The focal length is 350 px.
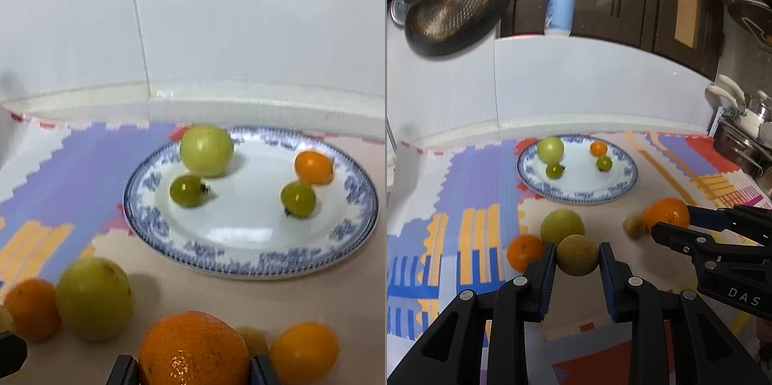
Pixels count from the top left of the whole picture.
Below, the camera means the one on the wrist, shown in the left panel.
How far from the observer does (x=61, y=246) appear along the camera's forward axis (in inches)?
10.97

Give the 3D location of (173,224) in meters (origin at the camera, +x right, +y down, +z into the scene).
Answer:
(-0.015, 0.025, 0.274)

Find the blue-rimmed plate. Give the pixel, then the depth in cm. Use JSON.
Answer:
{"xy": [244, 271], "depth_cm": 22.0}

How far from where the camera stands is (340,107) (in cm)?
36.2

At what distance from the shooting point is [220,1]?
1.130 ft

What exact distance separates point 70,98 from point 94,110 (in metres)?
0.047

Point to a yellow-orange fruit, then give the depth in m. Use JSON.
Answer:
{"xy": [303, 353], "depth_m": 0.153}

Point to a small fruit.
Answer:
[253,340]

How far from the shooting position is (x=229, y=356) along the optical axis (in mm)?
97

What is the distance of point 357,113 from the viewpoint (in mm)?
354

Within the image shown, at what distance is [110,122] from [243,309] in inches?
12.99

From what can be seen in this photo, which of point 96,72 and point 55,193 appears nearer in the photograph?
point 55,193

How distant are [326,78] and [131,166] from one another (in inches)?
9.20

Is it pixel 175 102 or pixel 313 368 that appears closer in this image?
pixel 313 368

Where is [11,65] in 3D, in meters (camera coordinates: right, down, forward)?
(-0.265, -0.205, 0.459)

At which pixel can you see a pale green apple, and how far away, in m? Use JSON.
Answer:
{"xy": [206, 150], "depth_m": 0.313}

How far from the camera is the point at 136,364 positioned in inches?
4.11

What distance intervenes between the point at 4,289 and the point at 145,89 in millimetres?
294

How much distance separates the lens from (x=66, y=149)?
43.4cm

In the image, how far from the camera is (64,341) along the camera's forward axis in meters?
0.200

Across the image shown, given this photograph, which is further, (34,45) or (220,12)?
(34,45)
